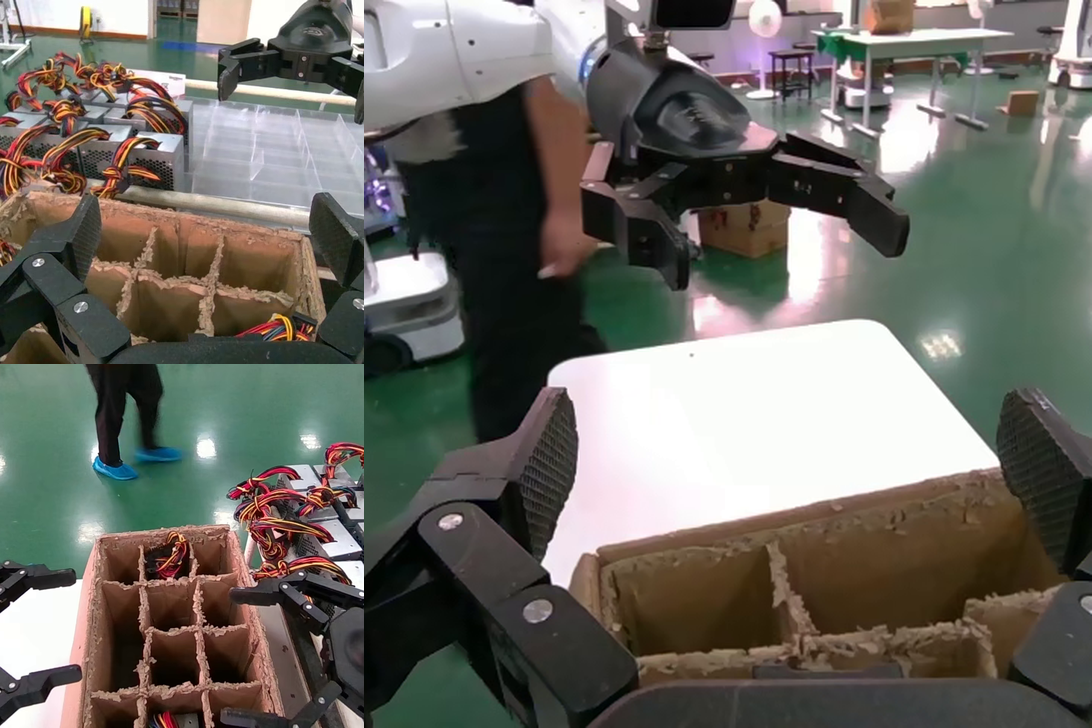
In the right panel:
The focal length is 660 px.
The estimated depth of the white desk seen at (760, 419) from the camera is 35.4 in.
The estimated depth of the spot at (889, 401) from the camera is 36.4 in.
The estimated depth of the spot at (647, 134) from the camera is 13.7 in.
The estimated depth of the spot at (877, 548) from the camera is 16.6 in.
